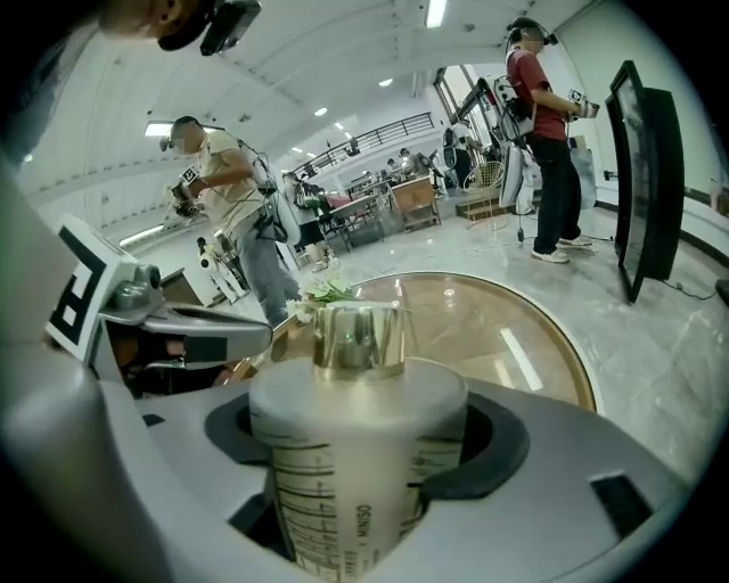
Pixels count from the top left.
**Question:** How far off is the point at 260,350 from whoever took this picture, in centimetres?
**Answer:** 13.8 cm

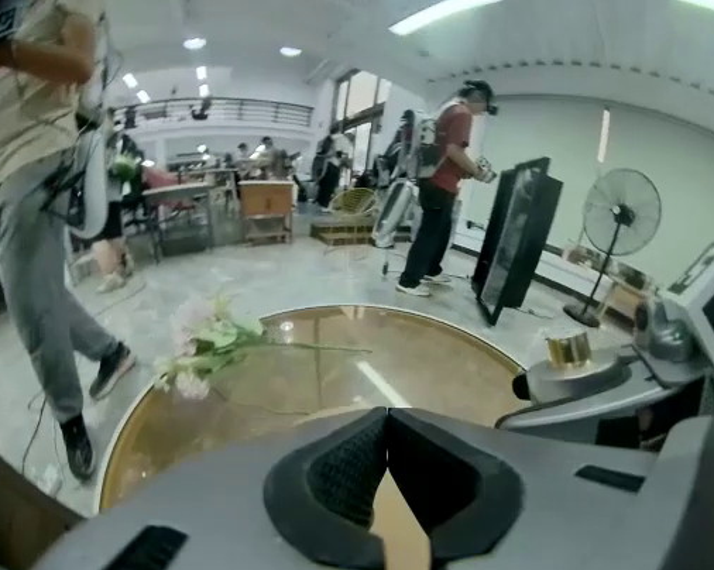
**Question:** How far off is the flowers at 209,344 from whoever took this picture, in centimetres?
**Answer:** 23.9 cm

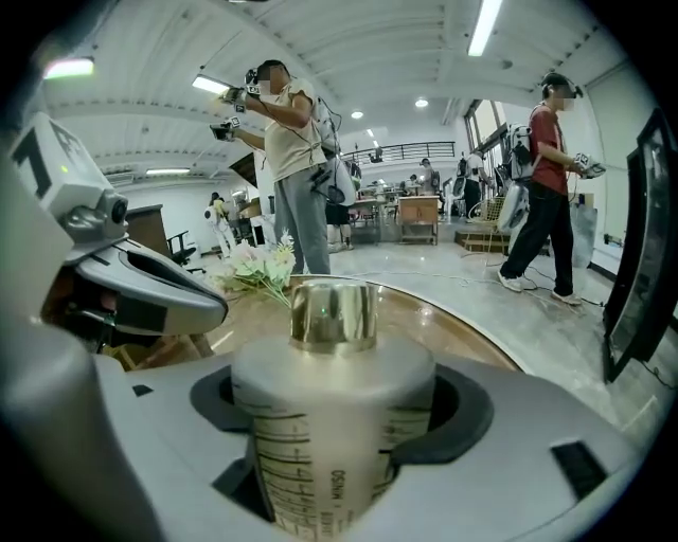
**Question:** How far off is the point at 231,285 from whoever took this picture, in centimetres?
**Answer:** 27.1 cm

